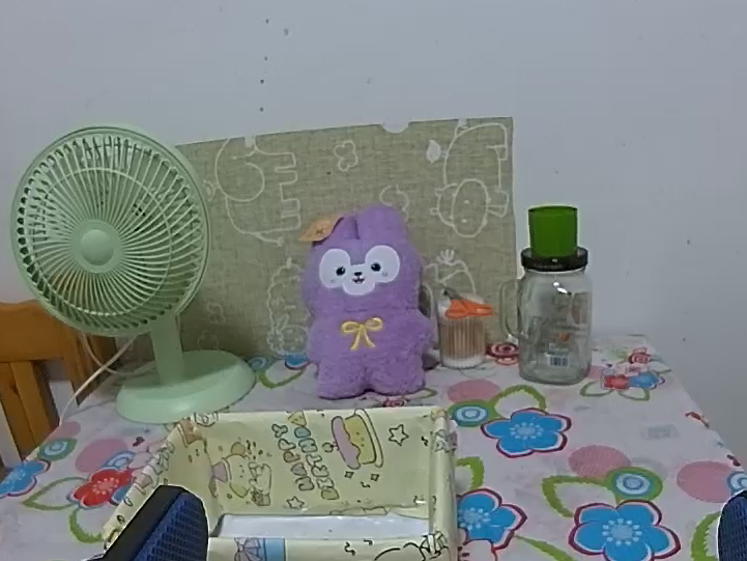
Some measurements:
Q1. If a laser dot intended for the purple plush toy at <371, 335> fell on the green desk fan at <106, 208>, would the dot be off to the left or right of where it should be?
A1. left

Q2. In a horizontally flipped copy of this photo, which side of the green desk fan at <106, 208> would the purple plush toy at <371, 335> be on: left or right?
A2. left

